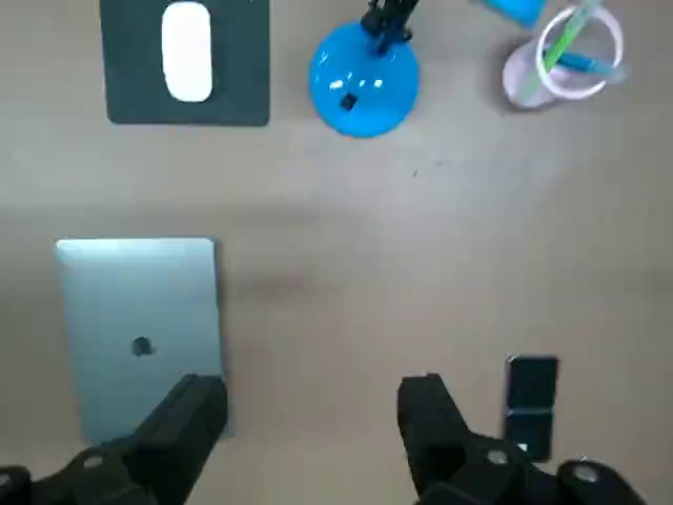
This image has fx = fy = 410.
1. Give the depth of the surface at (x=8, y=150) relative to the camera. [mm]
522 mm
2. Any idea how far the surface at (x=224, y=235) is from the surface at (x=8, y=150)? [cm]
29.5 cm
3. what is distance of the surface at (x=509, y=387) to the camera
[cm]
58.1 cm
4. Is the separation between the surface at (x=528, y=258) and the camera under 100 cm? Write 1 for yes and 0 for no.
1
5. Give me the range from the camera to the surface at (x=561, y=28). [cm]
45.5 cm
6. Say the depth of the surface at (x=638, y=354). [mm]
579 mm
